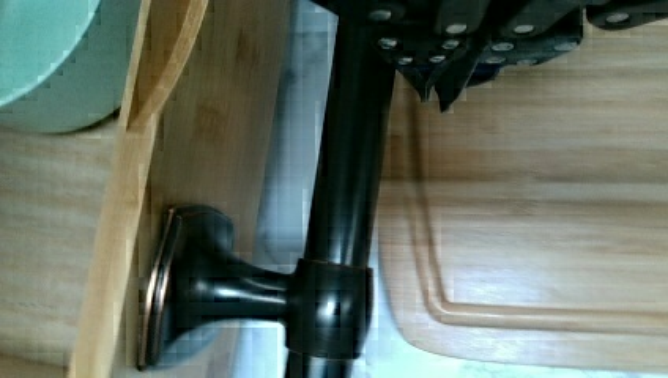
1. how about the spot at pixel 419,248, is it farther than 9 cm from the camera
Yes
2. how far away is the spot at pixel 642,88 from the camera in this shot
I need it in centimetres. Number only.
21.8
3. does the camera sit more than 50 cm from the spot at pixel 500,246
No
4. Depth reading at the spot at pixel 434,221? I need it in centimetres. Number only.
22.3
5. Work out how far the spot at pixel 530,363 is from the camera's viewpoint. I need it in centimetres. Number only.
21.1
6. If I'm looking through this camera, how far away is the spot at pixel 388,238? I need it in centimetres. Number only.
22.5
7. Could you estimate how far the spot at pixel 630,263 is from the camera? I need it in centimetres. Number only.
20.9
